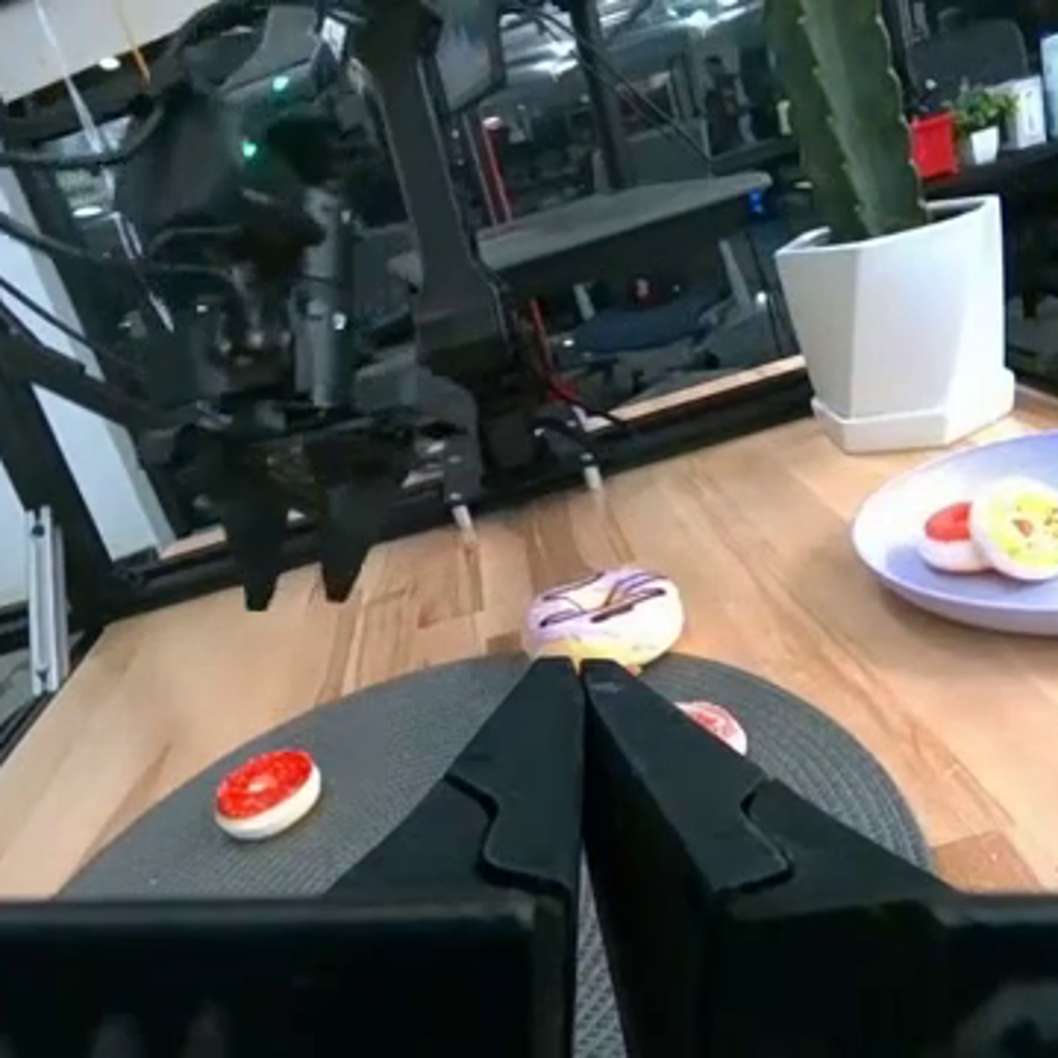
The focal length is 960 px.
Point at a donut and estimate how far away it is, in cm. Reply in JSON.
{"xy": [274, 789], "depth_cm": 43.0}
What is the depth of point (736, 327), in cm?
296.8
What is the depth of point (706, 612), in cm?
50.7
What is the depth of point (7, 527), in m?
3.134
